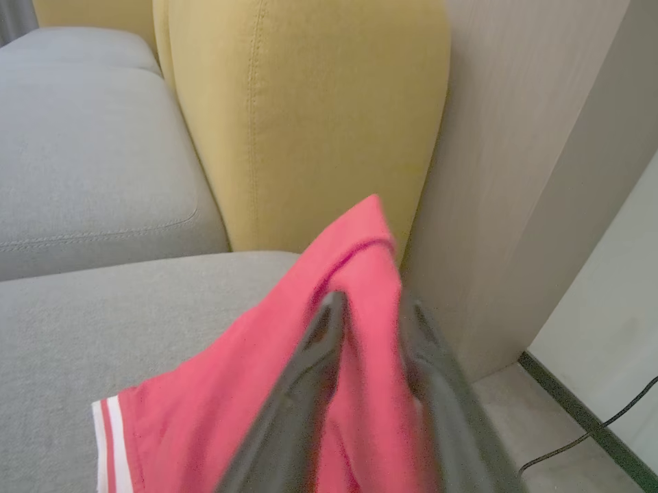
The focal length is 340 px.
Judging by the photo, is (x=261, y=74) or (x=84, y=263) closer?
(x=261, y=74)

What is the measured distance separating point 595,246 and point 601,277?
0.06m

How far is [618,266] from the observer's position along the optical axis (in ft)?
1.71

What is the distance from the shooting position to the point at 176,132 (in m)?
0.83

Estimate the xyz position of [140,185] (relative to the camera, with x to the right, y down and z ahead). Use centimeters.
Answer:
(-29.2, -9.4, 56.9)

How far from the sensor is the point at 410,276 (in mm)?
661

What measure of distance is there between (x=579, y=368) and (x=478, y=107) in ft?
1.83

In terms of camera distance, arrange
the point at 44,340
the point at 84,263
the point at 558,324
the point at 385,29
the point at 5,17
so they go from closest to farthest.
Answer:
1. the point at 44,340
2. the point at 385,29
3. the point at 84,263
4. the point at 558,324
5. the point at 5,17

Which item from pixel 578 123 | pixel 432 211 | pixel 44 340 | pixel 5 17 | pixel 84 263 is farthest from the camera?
pixel 5 17

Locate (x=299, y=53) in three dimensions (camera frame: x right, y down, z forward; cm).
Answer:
(-3.1, -21.0, 39.0)

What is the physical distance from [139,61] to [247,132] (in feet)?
4.39

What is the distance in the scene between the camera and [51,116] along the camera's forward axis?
75.7cm

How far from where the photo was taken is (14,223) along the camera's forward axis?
0.45 m

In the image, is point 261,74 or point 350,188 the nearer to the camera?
point 261,74

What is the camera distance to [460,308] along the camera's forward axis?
1.814ft

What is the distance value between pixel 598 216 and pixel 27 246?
0.79 metres

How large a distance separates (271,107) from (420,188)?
26.2 centimetres

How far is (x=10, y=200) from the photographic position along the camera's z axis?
0.48m

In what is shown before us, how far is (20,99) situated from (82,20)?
1.74m

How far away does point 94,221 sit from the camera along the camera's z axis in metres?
0.48

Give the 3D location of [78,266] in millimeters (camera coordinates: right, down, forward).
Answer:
(-312, 27, 453)

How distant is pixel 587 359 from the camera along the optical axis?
59.5 centimetres

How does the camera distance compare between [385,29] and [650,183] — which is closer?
[385,29]
